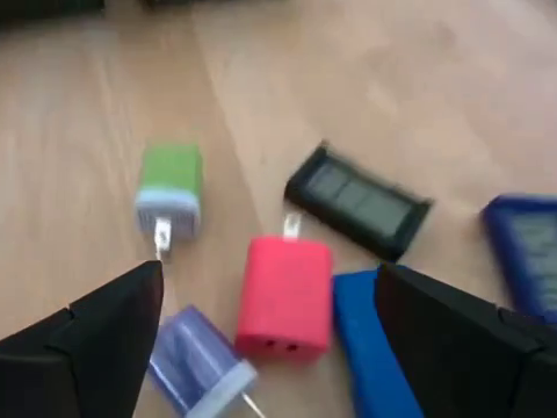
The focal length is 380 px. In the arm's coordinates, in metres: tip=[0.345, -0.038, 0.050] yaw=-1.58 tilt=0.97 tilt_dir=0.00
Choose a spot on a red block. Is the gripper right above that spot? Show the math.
Red block: at (283, 331)
Going straight down, the gripper lands at: (263, 299)
Error right in the image ≈ 0.006 m
Error up in the image ≈ -0.010 m
Image right, in the arm's axes = (cos(yaw), sin(yaw)) = (cos(-1.58), sin(-1.58)) = (-0.009, -1.000)
Image up, in the arm's axes = (-sin(yaw), cos(yaw)) = (1.000, -0.009)
Move = error right × image right + error up × image up = 0.006 × (-0.009, -1.000) + (-0.010) × (1.000, -0.009) = (-0.010, -0.006) m
Goal = tip + move = (0.345, -0.038) + (-0.010, -0.006) = (0.335, -0.044) m
Distance to move = √((-0.010)² + (-0.006)²) = 0.012 m
Lined up (within 0.02 m)? 0.012 < 0.02, so yes
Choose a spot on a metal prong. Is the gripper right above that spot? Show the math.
Metal prong: at (163, 228)
Going straight down, the gripper lands at: (263, 299)
Error right in the image ≈ -0.039 m
Error up in the image ≈ 0.037 m
Image right, in the arm's axes = (cos(yaw), sin(yaw)) = (cos(-1.58), sin(-1.58)) = (-0.009, -1.000)
Image up, in the arm's axes = (-sin(yaw), cos(yaw)) = (1.000, -0.009)
Move = error right × image right + error up × image up = -0.039 × (-0.009, -1.000) + 0.037 × (1.000, -0.009) = (0.037, 0.039) m
Goal = tip + move = (0.345, -0.038) + (0.037, 0.039) = (0.382, 0.001) m
Distance to move = √(0.037² + 0.039²) = 0.054 m
Lined up (within 0.02 m)? 0.054 ≥ 0.02, so no
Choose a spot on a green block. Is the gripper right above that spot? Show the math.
Green block: at (173, 161)
Going straight down, the gripper lands at: (263, 299)
Error right in the image ≈ -0.036 m
Error up in the image ≈ 0.064 m
Image right, in the arm's axes = (cos(yaw), sin(yaw)) = (cos(-1.58), sin(-1.58)) = (-0.009, -1.000)
Image up, in the arm's axes = (-sin(yaw), cos(yaw)) = (1.000, -0.009)
Move = error right × image right + error up × image up = -0.036 × (-0.009, -1.000) + 0.064 × (1.000, -0.009) = (0.064, 0.035) m
Goal = tip + move = (0.345, -0.038) + (0.064, 0.035) = (0.409, -0.003) m
Distance to move = √(0.064² + 0.035²) = 0.073 m
Lined up (within 0.02 m)? 0.073 ≥ 0.02, so no
